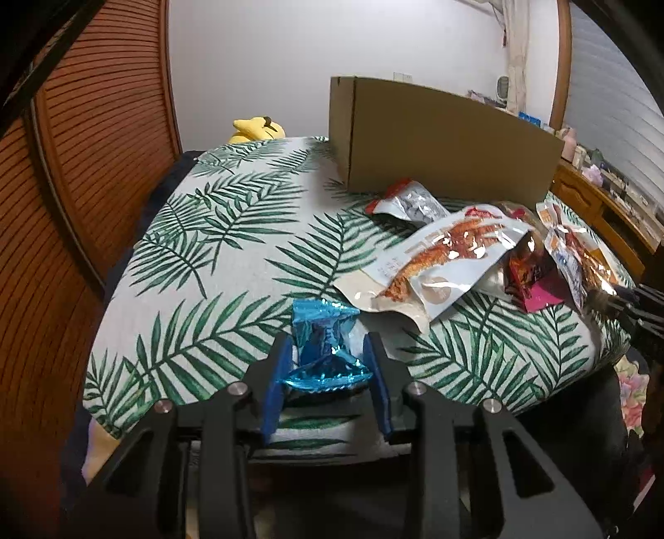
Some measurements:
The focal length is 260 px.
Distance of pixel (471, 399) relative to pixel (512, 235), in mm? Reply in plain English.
As the crow flies, pixel (512, 235) to pixel (471, 399) is 131 millimetres.

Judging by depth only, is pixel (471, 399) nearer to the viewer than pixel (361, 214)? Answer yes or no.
yes

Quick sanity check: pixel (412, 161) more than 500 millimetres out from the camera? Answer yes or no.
no

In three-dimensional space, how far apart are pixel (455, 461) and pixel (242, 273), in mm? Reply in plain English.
The distance separating pixel (455, 461) and pixel (242, 273) is roughly 160 millimetres.

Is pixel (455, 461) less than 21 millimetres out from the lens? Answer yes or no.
no

